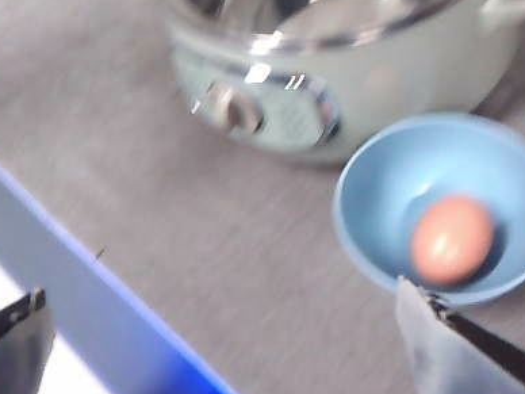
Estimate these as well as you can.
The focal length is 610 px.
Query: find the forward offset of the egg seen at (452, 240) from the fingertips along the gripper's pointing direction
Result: 20 cm.
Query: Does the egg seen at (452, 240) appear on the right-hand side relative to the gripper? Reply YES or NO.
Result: YES.
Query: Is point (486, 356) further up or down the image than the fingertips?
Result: Down.
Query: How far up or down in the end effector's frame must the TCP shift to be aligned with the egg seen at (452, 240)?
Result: Down 8 cm.
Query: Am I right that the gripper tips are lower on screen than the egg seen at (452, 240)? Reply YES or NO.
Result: YES.
